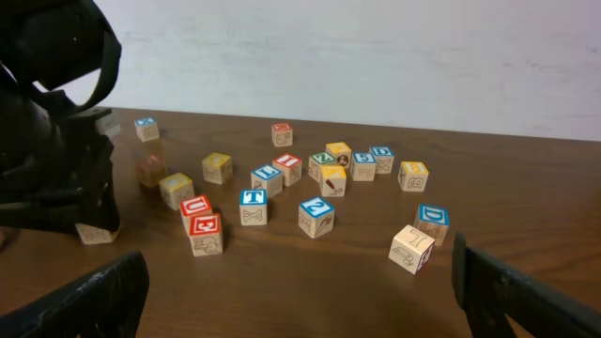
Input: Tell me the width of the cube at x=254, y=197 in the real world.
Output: 1.2 in
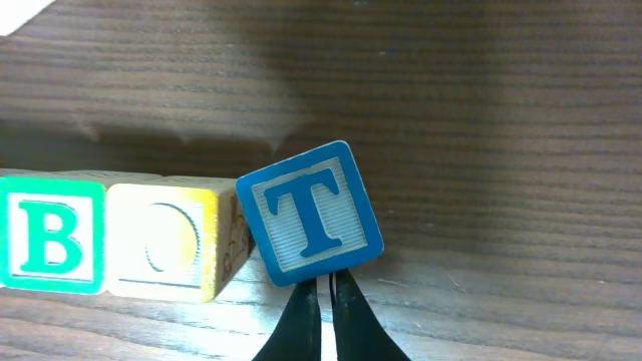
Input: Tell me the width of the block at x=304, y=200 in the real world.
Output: 1.2 in
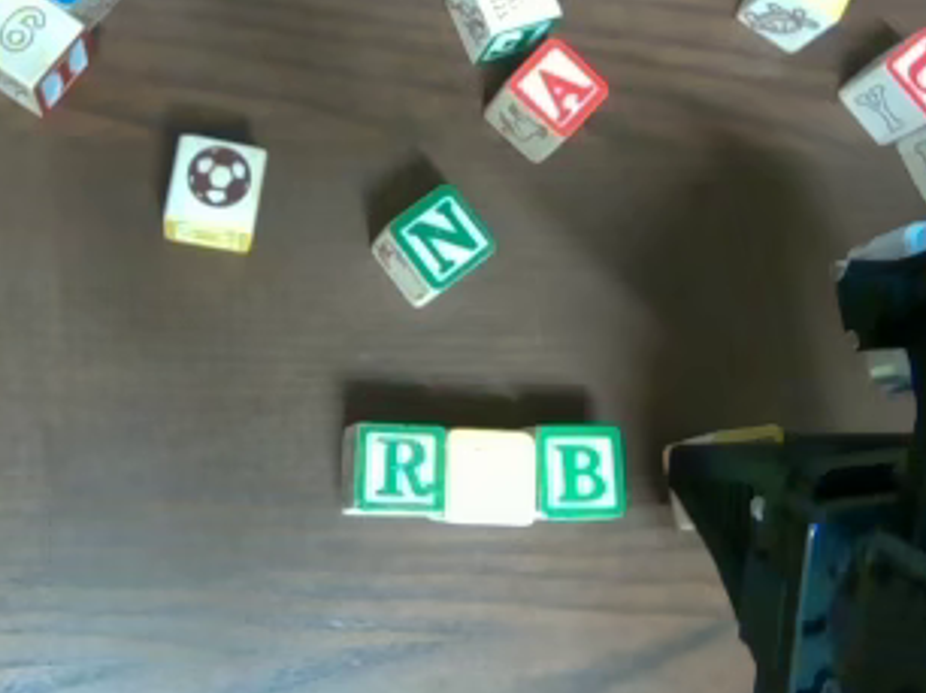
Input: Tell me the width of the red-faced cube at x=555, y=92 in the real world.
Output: 1.5 in
